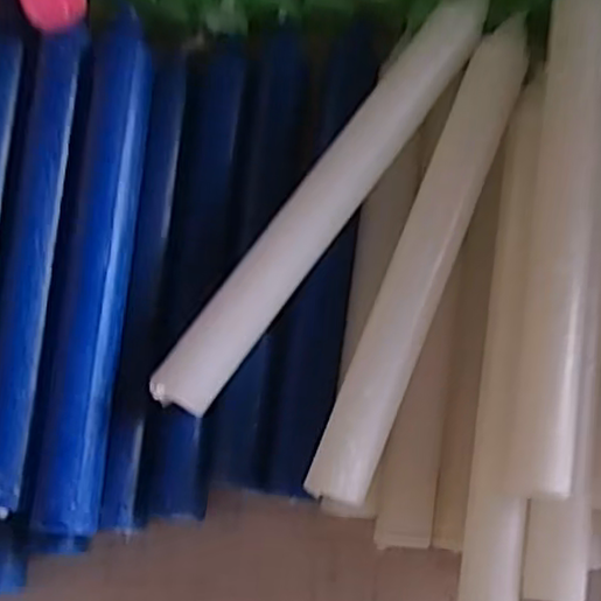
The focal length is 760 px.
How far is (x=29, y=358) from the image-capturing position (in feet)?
0.989

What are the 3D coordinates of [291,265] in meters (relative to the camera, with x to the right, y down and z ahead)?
(-0.003, -0.013, 0.303)

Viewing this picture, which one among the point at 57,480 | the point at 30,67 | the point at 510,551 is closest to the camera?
the point at 510,551

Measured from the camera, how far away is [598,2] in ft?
0.951

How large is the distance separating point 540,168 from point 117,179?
0.162 meters

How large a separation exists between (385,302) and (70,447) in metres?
0.127

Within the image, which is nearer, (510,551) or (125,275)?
(510,551)

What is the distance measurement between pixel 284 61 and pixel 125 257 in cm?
10.8

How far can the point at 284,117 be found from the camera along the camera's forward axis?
0.335 metres

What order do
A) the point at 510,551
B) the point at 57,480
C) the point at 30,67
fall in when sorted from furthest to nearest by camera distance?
the point at 30,67
the point at 57,480
the point at 510,551

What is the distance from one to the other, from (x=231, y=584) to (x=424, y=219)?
0.163 meters

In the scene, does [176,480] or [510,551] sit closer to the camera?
[510,551]

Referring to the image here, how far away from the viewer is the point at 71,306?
0.304 meters

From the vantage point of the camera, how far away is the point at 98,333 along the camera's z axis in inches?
11.72

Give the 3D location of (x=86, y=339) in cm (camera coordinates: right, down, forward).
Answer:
(-7.8, 1.5, 29.6)

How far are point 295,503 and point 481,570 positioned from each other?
0.082 m

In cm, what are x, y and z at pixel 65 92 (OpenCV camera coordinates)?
(-9.1, -8.0, 33.1)

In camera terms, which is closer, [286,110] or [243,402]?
[243,402]

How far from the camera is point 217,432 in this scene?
30.2 cm

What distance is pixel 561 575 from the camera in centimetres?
25.6

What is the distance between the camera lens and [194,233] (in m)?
0.329

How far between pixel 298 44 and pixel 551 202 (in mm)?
136

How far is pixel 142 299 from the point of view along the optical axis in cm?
32.3
